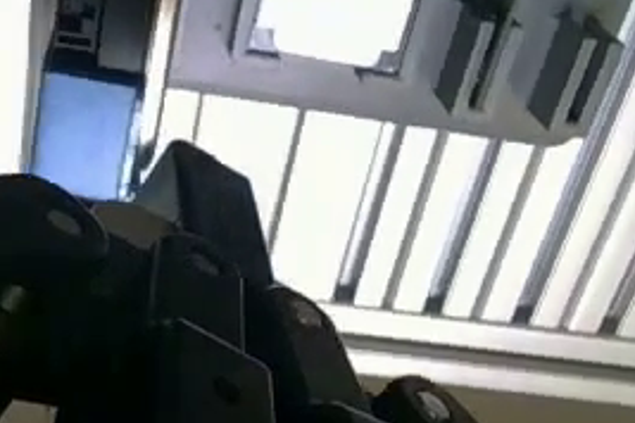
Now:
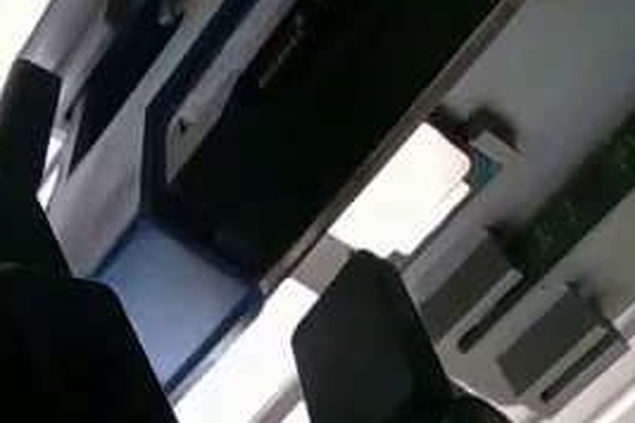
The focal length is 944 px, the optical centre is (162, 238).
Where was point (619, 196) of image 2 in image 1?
out of view
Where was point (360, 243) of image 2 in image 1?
[350, 55]
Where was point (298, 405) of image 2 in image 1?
[381, 214]
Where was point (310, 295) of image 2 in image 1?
[344, 118]
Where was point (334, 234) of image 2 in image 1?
[325, 56]
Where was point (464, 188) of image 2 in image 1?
out of view
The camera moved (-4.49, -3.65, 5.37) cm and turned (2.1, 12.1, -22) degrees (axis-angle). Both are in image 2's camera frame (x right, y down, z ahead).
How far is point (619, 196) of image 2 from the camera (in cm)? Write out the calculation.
In image 1: out of view, so can't triangulate
Depth ≈ 25.9 cm
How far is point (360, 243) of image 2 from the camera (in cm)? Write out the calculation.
In image 1: (350, 55)
Lens distortion: small
Corrected for the turn = (350, 55) rotated by (-2.1, -12.1, 22) degrees = (199, 138)
Parallax in x = 199 - 360 = -161 px
Pixels from centre = 199 - 162 = 37 px
Depth = (focal length * move right - pixels from centre * move ahead) / parallax = (944 * (-4.49) - 37 * 5.37) / (-161) = (-4238.56 - 198.69) / (-161) = -4437.25 / (-161) = 27.6 cm
